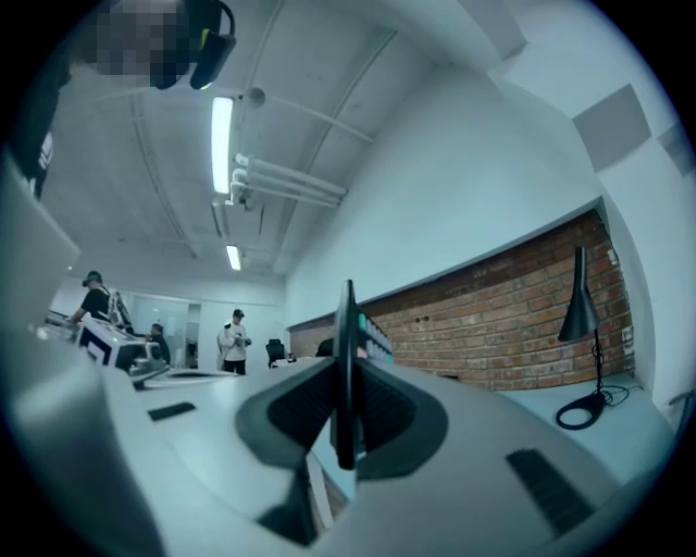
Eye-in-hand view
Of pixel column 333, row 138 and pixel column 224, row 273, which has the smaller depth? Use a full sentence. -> Of pixel column 333, row 138 and pixel column 224, row 273, the shallower in depth is pixel column 333, row 138.
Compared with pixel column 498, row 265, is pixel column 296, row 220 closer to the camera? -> no
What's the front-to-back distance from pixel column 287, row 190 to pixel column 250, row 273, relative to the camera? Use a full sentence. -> From the camera, pixel column 250, row 273 is more distant than pixel column 287, row 190 by 2.25 m.
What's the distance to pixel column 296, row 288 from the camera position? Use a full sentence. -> Pixel column 296, row 288 lies at roughly 3.46 m from the camera.
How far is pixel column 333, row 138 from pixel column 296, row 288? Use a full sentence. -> The distance separating pixel column 333, row 138 and pixel column 296, row 288 is roughly 2.84 m.
